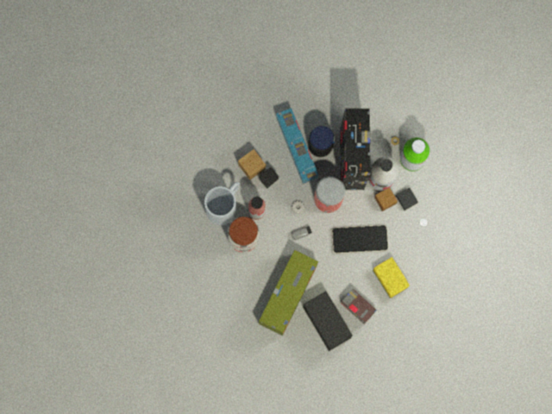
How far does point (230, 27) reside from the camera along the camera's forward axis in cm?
412.2

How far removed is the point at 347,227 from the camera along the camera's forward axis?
401.7 cm

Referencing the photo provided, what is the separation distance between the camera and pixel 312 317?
3908mm

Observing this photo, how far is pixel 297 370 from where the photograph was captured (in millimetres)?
3953

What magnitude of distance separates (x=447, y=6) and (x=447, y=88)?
0.733ft

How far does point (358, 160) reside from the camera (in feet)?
12.606

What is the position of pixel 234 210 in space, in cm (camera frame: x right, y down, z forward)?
(-10.5, 1.0, 394.3)

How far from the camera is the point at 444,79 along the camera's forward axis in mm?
4106

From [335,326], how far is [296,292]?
5.08 inches

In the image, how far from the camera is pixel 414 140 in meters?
3.956

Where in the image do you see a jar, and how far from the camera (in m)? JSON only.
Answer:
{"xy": [243, 234], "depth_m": 3.916}

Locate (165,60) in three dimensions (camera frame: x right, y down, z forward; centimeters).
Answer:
(-28.9, -38.1, 410.0)

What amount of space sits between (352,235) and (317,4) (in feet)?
2.049

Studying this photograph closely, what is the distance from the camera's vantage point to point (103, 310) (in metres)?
3.972

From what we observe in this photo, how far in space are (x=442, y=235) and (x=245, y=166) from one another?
534 mm

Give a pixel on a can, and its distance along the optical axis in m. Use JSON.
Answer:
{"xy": [329, 194], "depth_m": 3.929}
